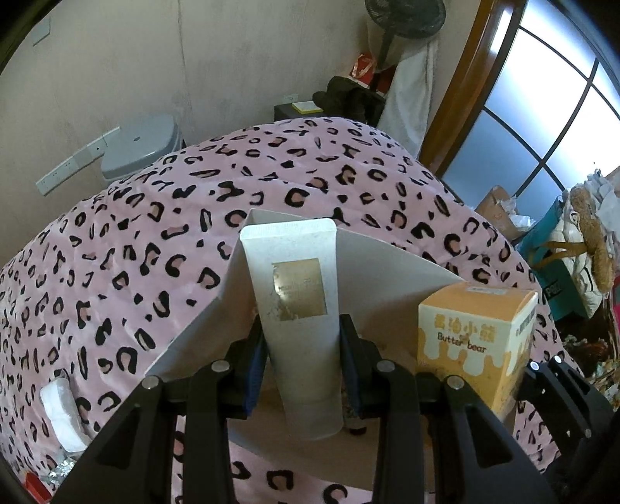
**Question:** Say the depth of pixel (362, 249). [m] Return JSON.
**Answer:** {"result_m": 0.120}

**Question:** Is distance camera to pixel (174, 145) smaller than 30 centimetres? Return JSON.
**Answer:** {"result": false}

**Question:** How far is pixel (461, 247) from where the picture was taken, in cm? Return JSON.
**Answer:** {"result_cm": 30.9}

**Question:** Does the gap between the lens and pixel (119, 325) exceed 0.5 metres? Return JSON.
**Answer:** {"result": false}

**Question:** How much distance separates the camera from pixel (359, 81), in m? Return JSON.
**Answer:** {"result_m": 0.966}

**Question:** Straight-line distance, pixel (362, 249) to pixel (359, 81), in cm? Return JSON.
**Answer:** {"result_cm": 128.2}

